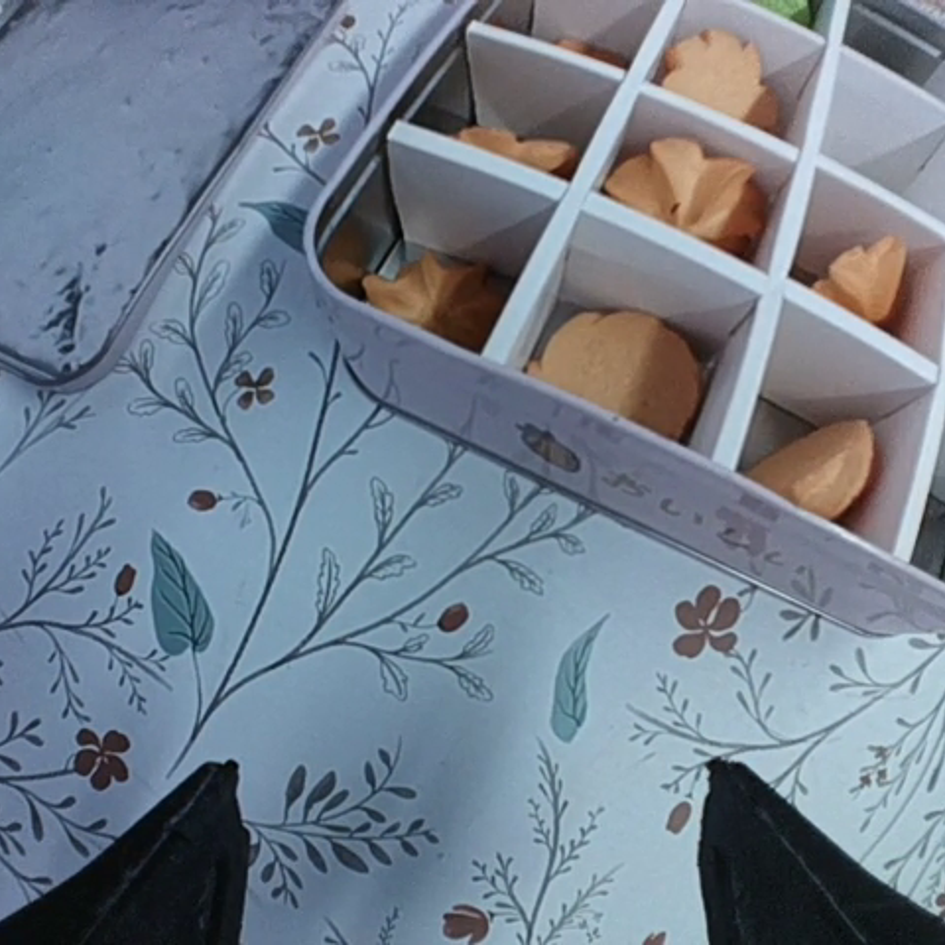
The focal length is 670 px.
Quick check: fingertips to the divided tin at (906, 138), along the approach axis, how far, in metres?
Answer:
0.121
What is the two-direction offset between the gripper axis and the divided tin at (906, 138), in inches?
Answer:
5.1 to the right and 4.2 up
